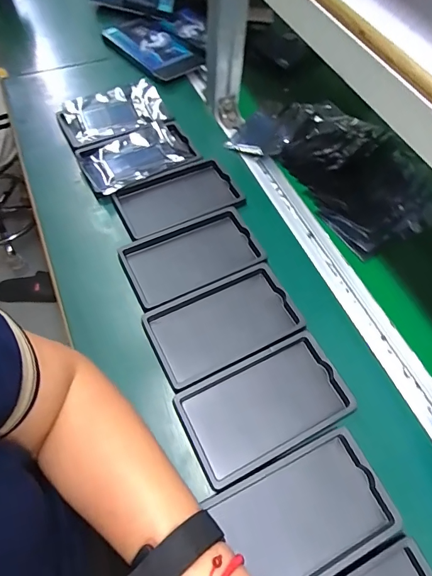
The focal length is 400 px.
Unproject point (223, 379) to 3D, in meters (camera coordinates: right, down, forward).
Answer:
(0.008, 0.092, 0.399)

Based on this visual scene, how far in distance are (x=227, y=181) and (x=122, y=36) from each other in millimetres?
392

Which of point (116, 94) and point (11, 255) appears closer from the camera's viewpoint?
point (116, 94)

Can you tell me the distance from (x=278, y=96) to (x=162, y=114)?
0.208 metres

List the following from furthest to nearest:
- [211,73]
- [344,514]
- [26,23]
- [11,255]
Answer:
[11,255], [26,23], [211,73], [344,514]

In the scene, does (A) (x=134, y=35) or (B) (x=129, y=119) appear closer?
(B) (x=129, y=119)

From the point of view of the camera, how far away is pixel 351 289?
1.580 ft

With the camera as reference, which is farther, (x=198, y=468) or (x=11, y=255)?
(x=11, y=255)

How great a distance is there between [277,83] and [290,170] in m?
0.213

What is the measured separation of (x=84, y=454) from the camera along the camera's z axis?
282 millimetres

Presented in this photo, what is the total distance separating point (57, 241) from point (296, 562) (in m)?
0.443

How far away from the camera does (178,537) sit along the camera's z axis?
0.258 meters

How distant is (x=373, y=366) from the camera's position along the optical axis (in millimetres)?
682

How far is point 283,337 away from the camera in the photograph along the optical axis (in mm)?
419

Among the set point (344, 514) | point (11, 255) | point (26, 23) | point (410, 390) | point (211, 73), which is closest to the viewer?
point (344, 514)

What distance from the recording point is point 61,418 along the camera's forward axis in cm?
29.0

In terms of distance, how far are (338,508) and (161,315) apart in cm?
25.1

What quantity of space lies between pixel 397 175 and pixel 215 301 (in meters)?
0.301

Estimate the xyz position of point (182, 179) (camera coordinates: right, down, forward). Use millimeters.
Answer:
(-48, -152, 552)

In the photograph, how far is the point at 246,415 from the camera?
39.2 cm

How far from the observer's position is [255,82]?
2.204ft

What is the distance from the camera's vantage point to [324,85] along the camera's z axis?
0.643 m

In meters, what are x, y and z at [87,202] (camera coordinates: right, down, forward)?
(-0.168, -0.112, 0.517)
